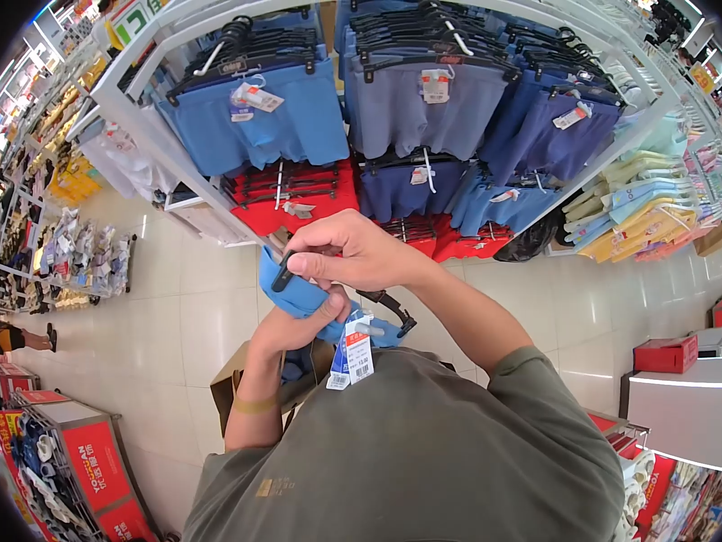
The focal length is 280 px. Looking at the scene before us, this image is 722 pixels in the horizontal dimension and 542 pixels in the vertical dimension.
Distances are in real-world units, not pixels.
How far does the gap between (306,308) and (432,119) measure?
483 mm

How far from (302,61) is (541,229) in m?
1.345

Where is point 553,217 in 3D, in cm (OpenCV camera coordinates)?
(96.2, -27.6, 113.4)

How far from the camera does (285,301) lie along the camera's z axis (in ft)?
0.898

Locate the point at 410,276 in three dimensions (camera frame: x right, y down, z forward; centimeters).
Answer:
(4.9, 0.6, 27.1)

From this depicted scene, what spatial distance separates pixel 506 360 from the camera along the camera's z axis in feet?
0.994

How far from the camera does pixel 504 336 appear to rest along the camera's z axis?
0.292 meters

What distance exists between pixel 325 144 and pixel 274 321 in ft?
1.335

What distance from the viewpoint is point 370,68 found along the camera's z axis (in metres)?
0.328

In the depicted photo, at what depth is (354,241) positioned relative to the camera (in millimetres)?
244

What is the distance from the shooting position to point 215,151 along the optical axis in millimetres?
528

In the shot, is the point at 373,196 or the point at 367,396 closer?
the point at 367,396

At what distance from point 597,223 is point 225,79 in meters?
1.313

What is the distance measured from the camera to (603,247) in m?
0.905

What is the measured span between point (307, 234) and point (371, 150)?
430 mm

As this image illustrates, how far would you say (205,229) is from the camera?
0.939 metres

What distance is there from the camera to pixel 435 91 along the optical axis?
0.428 m

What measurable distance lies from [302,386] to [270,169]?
545 mm

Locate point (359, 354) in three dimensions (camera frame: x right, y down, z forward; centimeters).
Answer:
(-0.3, 11.3, 36.6)
